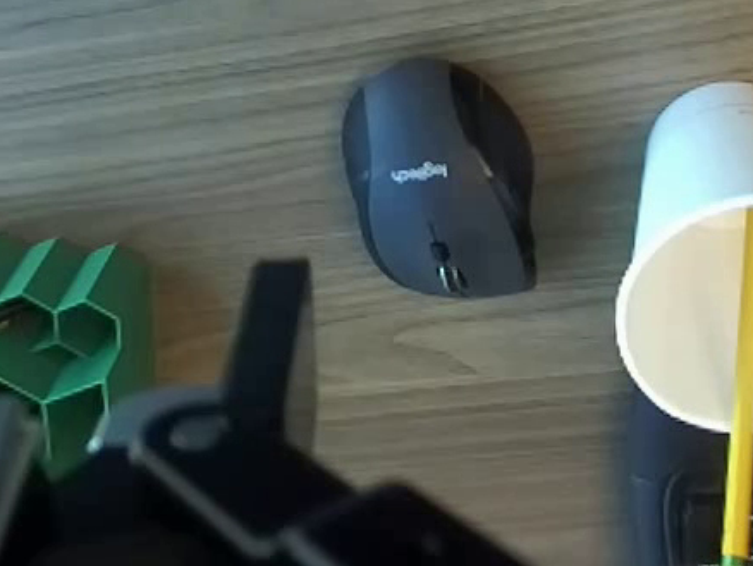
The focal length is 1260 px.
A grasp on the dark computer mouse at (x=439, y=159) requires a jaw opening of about 69 mm.
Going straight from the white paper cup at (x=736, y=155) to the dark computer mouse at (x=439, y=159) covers 106 mm.
